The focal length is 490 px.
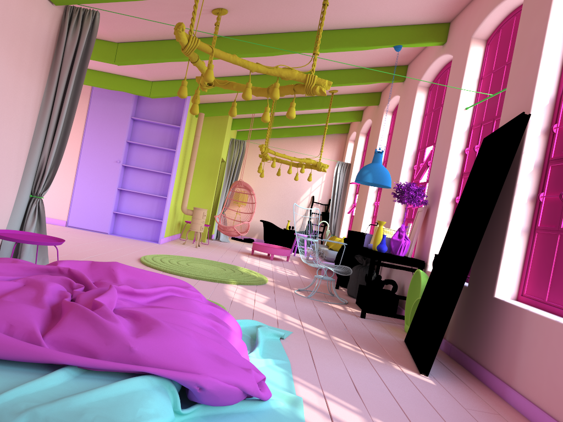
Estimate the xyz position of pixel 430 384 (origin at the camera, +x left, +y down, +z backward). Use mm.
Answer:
(-1129, 1274, -3688)

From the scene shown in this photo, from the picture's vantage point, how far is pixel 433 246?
5930 millimetres

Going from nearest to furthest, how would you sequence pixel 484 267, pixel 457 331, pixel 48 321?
pixel 48 321 < pixel 484 267 < pixel 457 331

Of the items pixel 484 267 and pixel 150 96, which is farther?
pixel 150 96

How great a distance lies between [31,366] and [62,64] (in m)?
3.81

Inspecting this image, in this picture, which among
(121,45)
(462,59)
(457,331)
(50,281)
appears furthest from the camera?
(121,45)

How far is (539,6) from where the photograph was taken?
433 centimetres

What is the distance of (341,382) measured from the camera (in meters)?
3.34

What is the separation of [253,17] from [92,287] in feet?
14.5

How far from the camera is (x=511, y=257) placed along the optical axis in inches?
164

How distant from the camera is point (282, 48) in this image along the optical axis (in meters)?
6.76

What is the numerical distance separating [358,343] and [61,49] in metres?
4.16

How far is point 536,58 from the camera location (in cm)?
421

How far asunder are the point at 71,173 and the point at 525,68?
811cm

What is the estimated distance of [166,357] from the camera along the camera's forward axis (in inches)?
88.0

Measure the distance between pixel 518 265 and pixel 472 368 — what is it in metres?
0.98

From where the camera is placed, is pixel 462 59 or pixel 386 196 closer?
pixel 462 59

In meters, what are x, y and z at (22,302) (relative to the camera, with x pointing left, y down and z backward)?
(1.30, 0.43, -2.46)

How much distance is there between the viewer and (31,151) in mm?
4886

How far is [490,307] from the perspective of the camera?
4174 millimetres

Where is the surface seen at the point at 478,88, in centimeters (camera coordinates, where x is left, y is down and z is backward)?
(-238, -156, -591)

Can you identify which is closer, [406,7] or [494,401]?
[494,401]

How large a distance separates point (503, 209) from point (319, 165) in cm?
631
